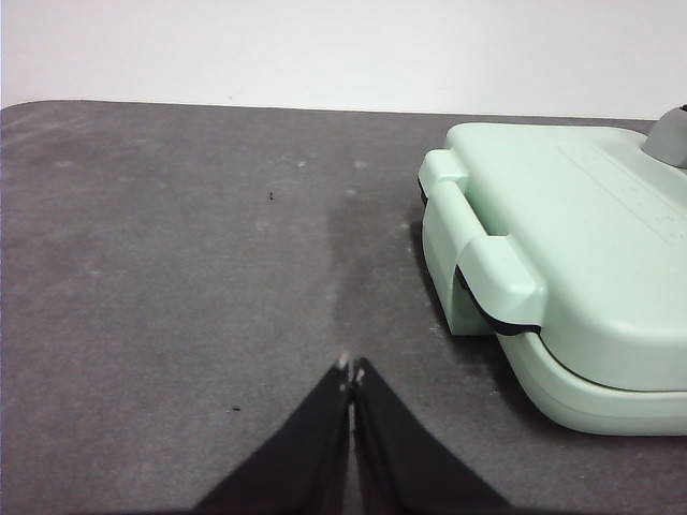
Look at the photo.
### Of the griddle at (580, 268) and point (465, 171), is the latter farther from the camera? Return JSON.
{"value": true}

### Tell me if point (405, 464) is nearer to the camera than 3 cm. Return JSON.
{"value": false}

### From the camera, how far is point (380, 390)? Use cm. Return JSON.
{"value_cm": 10.1}

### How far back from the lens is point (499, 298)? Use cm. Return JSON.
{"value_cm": 22.8}

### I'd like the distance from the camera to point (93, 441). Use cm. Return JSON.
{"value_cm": 23.6}

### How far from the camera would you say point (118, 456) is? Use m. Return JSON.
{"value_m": 0.230}

